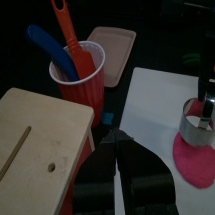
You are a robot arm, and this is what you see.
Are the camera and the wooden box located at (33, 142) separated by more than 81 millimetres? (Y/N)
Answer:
Y
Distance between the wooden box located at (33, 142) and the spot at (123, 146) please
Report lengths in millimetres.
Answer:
about 129 millimetres
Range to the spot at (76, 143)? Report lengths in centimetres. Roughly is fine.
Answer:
about 18 centimetres
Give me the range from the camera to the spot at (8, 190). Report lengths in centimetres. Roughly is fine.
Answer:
about 16 centimetres
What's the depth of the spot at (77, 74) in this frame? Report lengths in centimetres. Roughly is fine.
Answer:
about 30 centimetres
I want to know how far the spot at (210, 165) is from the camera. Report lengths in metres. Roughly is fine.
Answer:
about 0.24 metres
